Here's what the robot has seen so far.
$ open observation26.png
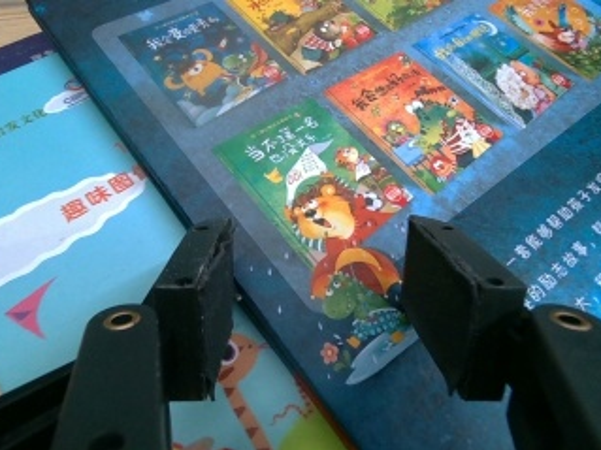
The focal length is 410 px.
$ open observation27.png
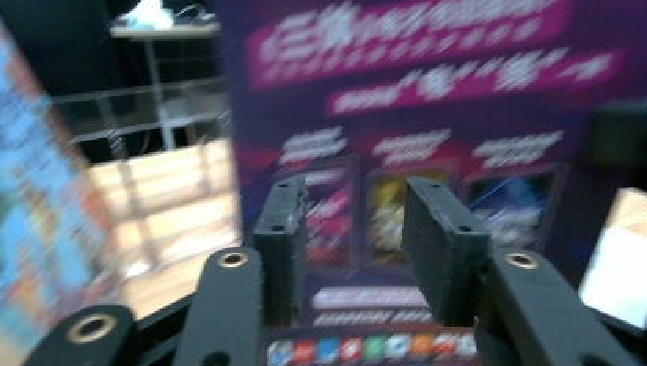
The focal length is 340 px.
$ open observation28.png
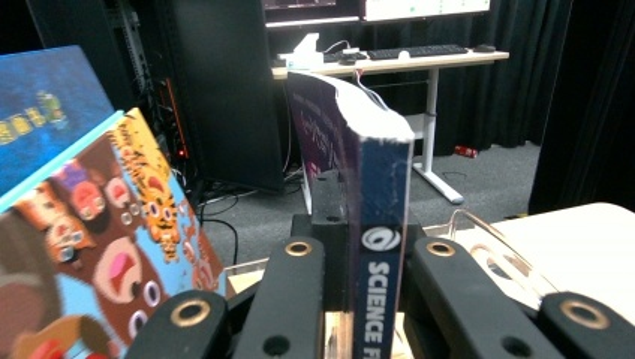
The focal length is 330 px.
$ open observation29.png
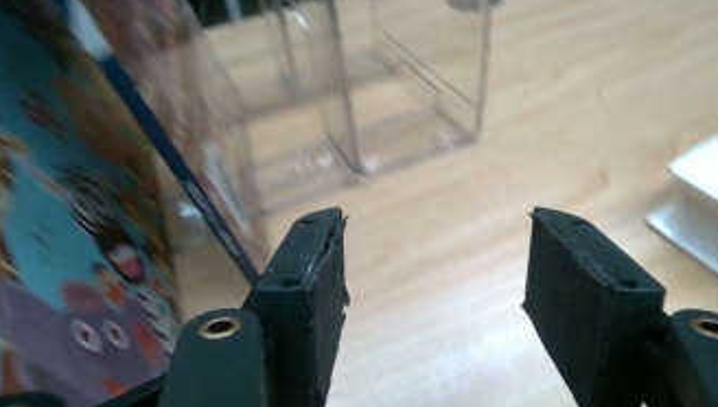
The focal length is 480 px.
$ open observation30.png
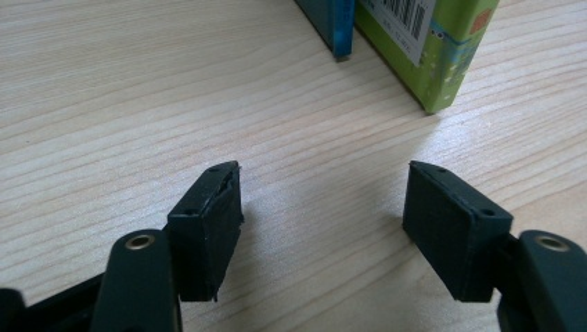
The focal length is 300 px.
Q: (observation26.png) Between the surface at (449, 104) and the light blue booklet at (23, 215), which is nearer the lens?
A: the light blue booklet at (23, 215)
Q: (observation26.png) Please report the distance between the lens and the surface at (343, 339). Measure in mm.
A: about 92mm
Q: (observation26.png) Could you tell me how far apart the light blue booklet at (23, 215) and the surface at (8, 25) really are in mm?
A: about 135mm
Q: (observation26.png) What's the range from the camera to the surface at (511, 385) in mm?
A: about 69mm
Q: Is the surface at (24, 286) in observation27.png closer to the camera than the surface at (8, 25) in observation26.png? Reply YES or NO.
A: YES
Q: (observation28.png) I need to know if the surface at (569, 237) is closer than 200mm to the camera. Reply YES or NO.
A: NO
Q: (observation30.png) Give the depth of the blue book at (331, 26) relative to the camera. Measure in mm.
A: about 135mm
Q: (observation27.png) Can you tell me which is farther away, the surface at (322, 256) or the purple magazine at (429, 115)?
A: the surface at (322, 256)
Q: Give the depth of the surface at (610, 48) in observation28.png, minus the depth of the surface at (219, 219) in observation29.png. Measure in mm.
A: 927mm
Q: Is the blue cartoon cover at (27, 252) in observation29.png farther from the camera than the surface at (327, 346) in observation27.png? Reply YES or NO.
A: NO
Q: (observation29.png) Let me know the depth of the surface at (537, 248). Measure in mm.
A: about 94mm
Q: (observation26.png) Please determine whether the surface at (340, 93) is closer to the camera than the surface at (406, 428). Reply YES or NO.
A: NO
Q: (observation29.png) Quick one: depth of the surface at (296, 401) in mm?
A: about 75mm
